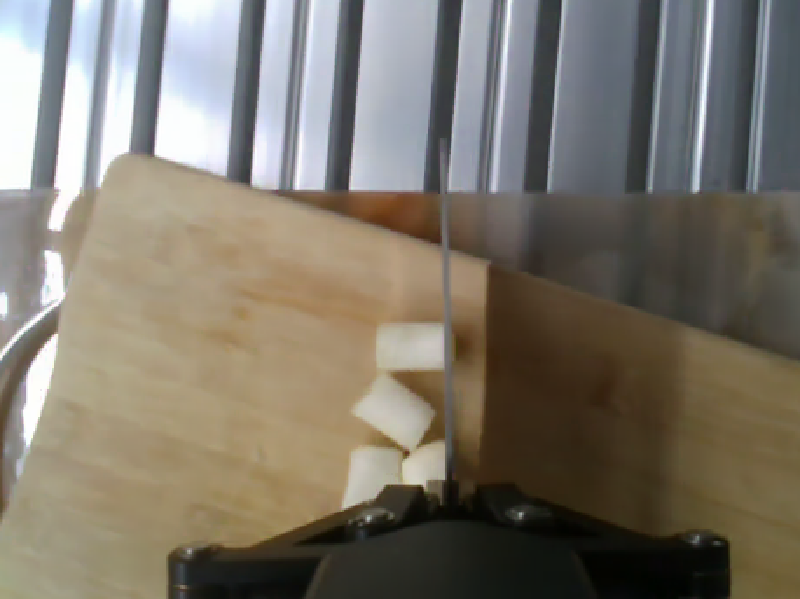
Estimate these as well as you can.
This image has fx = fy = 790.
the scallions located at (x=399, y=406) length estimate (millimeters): 26
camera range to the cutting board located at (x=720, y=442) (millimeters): 289
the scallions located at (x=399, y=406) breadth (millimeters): 18
